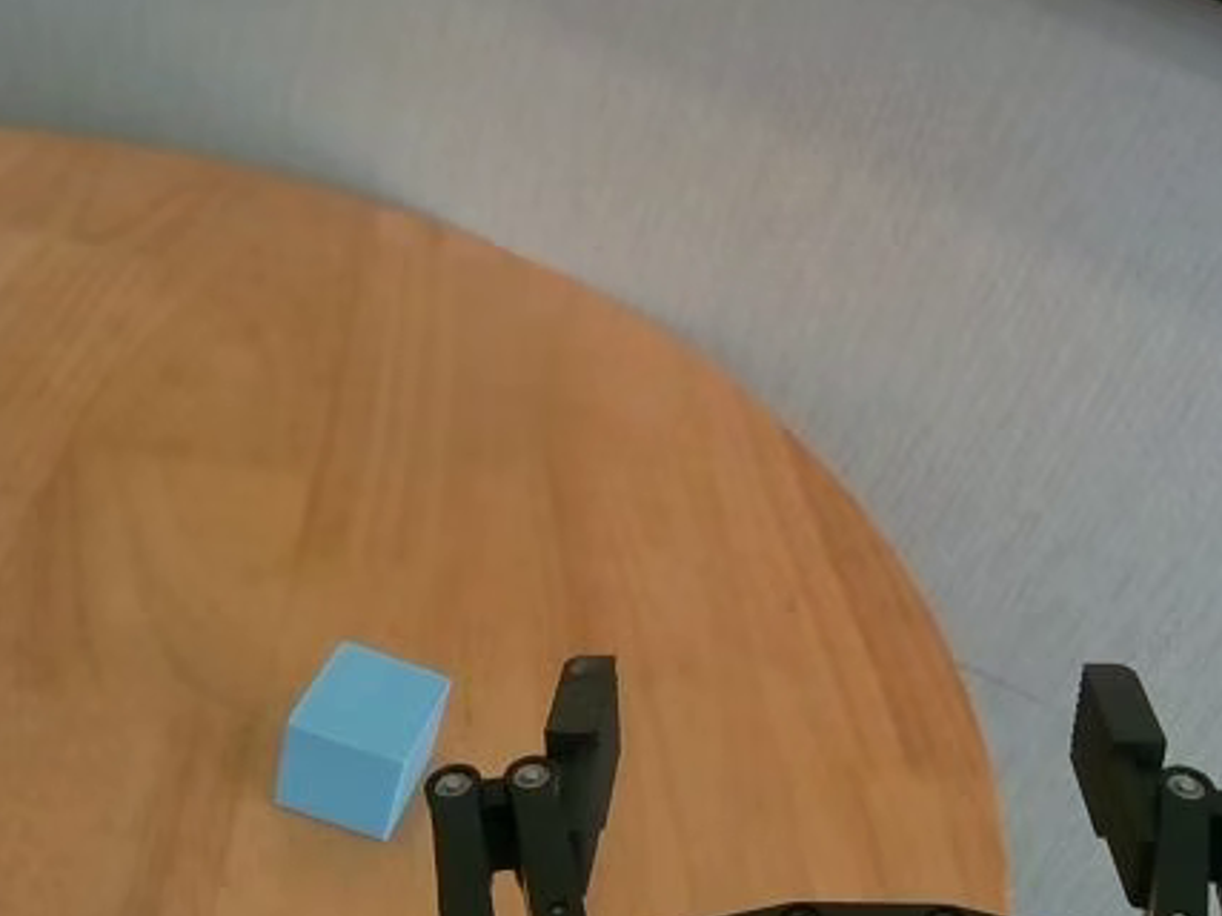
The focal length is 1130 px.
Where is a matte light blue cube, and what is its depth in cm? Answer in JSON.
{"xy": [364, 719], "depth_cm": 27.3}
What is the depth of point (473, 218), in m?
0.591
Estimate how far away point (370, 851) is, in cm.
27.7
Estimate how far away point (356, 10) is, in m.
0.564
